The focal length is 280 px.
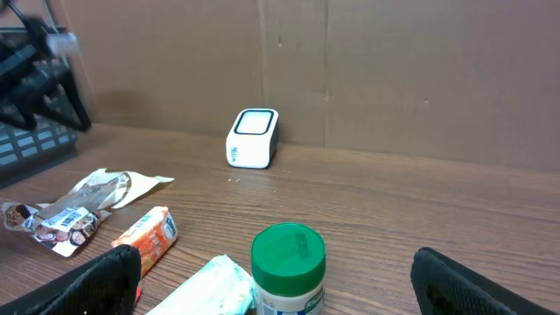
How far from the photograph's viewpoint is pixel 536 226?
0.371 m

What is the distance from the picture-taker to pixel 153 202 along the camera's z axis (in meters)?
0.468

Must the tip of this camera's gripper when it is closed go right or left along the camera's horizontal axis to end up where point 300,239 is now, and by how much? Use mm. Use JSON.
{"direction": "right", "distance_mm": 21}

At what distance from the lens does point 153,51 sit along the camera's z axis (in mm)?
736

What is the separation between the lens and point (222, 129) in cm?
74.4

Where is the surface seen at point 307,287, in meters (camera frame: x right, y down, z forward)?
(0.024, 0.105, 0.225)

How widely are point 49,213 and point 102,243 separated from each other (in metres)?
0.105

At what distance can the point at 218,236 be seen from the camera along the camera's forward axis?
0.385 m

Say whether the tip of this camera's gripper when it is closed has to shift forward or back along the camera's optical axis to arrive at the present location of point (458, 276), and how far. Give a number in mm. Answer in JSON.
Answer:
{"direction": "back", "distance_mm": 24}

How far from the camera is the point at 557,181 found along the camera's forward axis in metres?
0.465

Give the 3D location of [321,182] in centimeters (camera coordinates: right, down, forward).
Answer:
(7.8, 4.7, 50.4)

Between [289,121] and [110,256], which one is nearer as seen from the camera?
[110,256]

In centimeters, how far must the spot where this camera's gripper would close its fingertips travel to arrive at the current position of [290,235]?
16.7

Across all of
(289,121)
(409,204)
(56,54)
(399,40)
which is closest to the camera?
(56,54)

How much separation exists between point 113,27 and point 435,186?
86.4 cm

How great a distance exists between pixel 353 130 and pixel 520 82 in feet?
0.931

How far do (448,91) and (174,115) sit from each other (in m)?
0.664

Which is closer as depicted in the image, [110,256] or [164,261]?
[110,256]

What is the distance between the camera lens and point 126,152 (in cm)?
67.4

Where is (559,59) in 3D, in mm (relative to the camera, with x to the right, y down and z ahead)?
(432, -148, 432)

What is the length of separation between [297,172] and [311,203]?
0.104m

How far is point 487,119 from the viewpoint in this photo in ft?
1.639

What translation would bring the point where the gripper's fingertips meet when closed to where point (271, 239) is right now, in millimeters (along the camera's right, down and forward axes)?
(-5, 40, 159)

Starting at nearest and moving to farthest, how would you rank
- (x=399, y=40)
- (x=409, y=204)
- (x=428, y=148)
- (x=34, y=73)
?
(x=34, y=73) → (x=409, y=204) → (x=399, y=40) → (x=428, y=148)

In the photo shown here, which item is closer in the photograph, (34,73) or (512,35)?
(34,73)

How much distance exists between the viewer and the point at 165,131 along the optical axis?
0.805m

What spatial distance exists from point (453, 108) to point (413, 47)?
134mm
